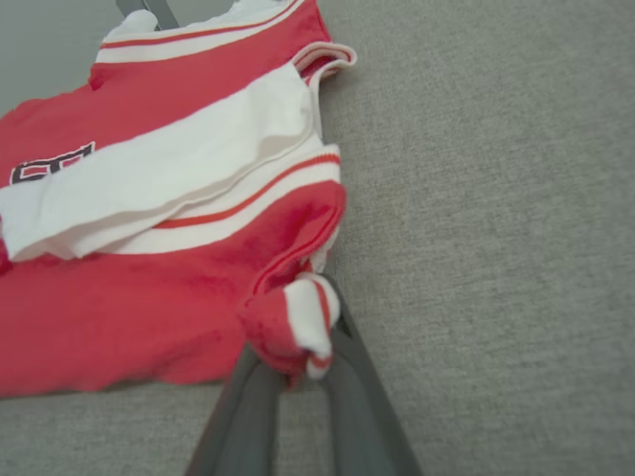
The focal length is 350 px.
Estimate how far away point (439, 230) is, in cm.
11.4
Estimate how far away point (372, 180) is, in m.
0.13
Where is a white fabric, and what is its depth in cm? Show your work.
Pixel: (70, 213)
Edges: (4, 239), (312, 105)
Size in the image = √((312 − 4)² + (239 − 105)²) = 336 px
True size ≈ 12.5 cm
Distance from the camera = focal length × true size / size in the image = 350 × 12.5 / 336 = 13.0 cm
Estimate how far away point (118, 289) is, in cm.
12.9
